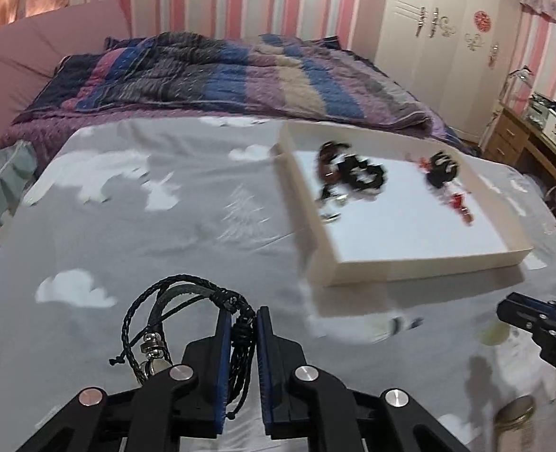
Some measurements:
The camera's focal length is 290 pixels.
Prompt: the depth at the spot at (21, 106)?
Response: That's 0.923m.

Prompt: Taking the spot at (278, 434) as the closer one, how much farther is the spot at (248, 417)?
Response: Just about 0.099m.

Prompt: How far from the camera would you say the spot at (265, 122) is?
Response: Estimated at 0.441m.

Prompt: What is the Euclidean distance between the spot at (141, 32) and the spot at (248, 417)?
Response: roughly 3.111m

